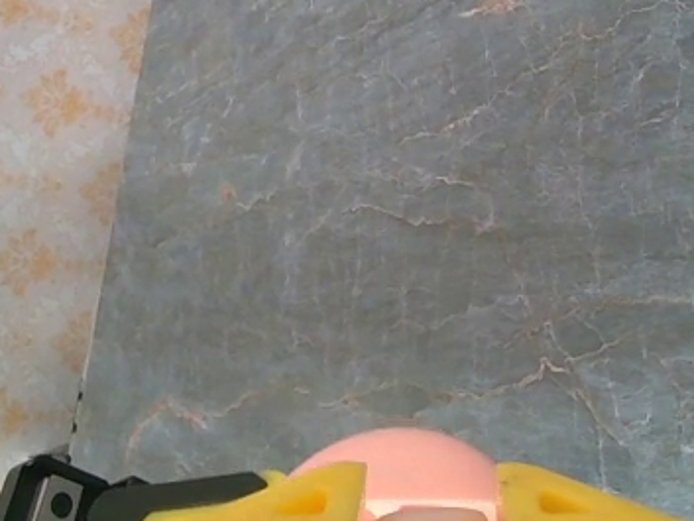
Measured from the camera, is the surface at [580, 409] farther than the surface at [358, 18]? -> no
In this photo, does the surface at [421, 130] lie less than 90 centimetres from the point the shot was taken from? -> yes
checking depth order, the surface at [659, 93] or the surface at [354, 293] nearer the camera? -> the surface at [659, 93]
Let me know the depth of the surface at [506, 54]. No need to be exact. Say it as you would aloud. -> thirty-three centimetres
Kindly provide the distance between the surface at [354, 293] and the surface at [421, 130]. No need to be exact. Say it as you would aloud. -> nine centimetres
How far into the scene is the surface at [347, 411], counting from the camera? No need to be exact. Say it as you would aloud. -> forty centimetres
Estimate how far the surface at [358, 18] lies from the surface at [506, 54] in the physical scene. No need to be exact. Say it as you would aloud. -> eleven centimetres
